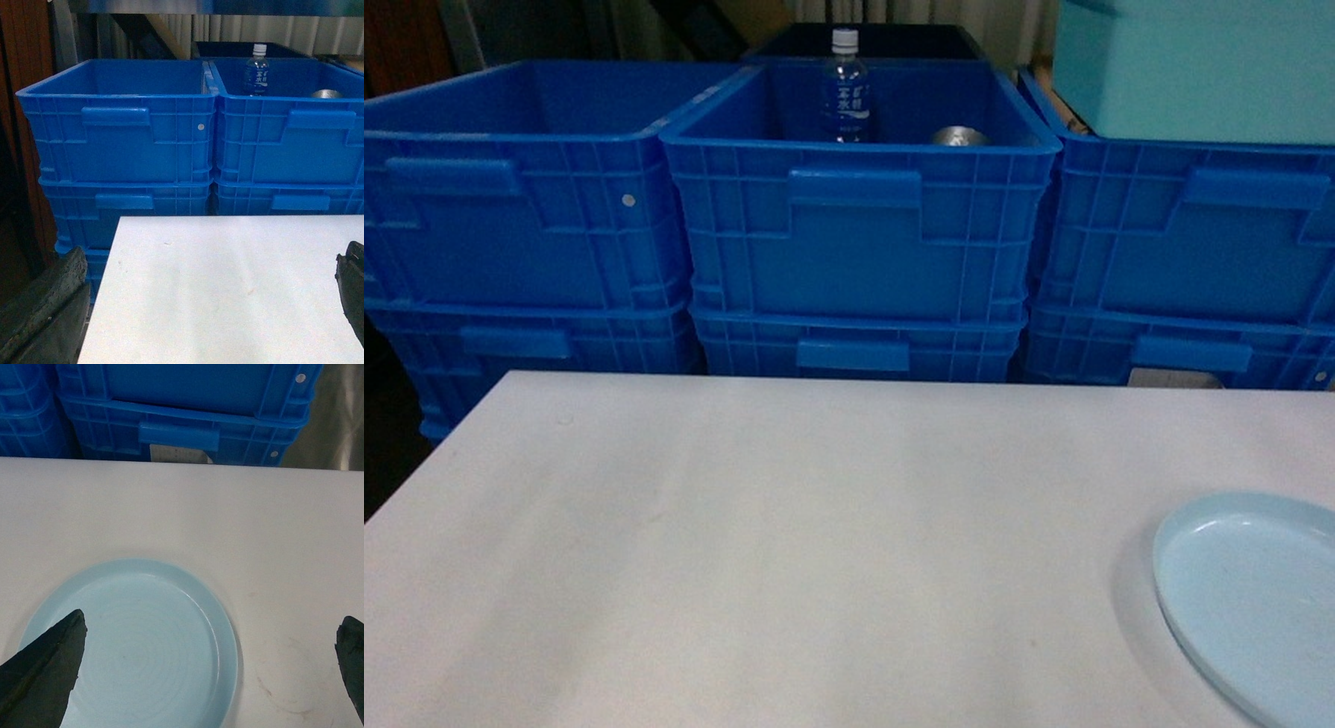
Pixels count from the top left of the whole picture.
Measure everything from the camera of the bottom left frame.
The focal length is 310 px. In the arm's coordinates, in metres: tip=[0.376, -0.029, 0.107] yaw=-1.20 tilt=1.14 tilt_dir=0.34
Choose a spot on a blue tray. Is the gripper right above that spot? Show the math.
Blue tray: at (142, 644)
Going straight down, the gripper lands at: (178, 704)
Error right in the image ≈ -0.034 m
Error up in the image ≈ 0.048 m
Image right, in the arm's axes = (cos(yaw), sin(yaw)) = (cos(-1.20), sin(-1.20)) = (0.362, -0.932)
Image up, in the arm's axes = (-sin(yaw), cos(yaw)) = (0.932, 0.362)
Move = error right × image right + error up × image up = -0.034 × (0.362, -0.932) + 0.048 × (0.932, 0.362) = (0.032, 0.049) m
Target = tip + move = (0.376, -0.029) + (0.032, 0.049) = (0.408, 0.020) m
Distance to move = √(0.032² + 0.049²) = 0.059 m
Lined up (within 0.02 m)? 0.059 ≥ 0.02, so no
